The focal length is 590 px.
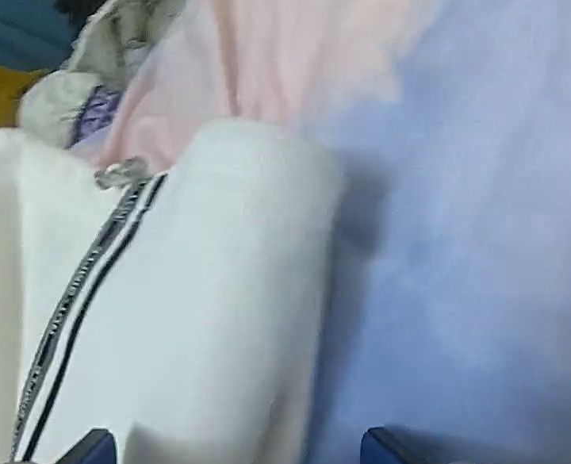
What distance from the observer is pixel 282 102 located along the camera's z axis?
0.285m

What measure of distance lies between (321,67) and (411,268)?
12.5 cm

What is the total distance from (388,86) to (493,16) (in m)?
0.053

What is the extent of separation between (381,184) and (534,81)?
6.8 centimetres

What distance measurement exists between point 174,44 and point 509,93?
0.835 ft

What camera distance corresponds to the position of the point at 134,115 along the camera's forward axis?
14.70 inches

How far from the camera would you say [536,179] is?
0.166 metres

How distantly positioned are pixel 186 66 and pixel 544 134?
9.40 inches

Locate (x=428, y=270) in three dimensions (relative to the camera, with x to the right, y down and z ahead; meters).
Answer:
(0.045, 0.011, 0.182)

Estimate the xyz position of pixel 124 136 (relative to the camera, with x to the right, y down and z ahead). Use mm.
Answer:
(-102, -62, 366)

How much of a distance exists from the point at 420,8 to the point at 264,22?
0.365ft

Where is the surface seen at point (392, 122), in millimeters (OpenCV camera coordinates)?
(42, -43, 225)

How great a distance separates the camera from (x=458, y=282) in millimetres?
171

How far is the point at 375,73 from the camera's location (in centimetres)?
24.2

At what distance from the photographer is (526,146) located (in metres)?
0.174

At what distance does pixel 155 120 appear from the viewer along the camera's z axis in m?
0.346

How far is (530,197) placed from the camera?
16.6 cm

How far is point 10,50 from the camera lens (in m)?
1.344
